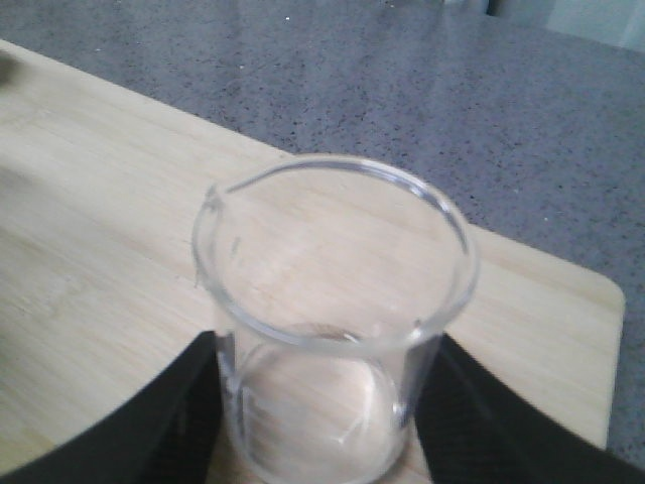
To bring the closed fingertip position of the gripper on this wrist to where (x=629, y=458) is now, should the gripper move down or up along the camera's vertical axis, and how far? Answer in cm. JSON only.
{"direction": "down", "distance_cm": 3.3}

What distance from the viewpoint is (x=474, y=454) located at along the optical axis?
0.080m

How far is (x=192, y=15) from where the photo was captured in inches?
14.92

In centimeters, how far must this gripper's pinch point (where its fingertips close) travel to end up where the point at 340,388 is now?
1.0

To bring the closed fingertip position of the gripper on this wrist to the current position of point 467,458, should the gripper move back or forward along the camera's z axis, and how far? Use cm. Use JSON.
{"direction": "back", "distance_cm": 3.4}

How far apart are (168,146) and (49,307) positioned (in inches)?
3.48

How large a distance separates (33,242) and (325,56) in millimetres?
239

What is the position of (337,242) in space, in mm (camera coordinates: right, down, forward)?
(4, 4, 166)

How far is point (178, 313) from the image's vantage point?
0.146 meters

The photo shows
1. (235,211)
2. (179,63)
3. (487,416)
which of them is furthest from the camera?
(179,63)

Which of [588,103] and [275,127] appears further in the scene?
[588,103]

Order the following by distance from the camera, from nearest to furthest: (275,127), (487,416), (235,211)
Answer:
(487,416), (235,211), (275,127)

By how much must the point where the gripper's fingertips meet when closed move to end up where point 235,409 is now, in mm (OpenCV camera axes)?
(-22, 11, 1)

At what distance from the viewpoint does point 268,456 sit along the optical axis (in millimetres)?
111

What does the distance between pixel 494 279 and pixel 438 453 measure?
7.9cm

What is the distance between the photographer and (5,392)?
12.3cm

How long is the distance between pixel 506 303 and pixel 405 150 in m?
0.121

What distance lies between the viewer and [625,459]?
14.0 cm

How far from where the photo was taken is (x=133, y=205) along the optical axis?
180 millimetres

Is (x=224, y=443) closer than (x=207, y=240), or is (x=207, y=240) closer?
(x=224, y=443)

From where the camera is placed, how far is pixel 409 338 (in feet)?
0.347

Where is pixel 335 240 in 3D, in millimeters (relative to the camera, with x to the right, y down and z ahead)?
(3, 3, 167)

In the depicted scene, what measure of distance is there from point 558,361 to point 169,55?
288mm

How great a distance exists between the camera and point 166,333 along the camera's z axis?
14.0 centimetres

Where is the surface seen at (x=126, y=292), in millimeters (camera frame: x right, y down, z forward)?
(-60, 19, 150)

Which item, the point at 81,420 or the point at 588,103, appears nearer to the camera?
the point at 81,420

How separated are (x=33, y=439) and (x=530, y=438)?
0.107m
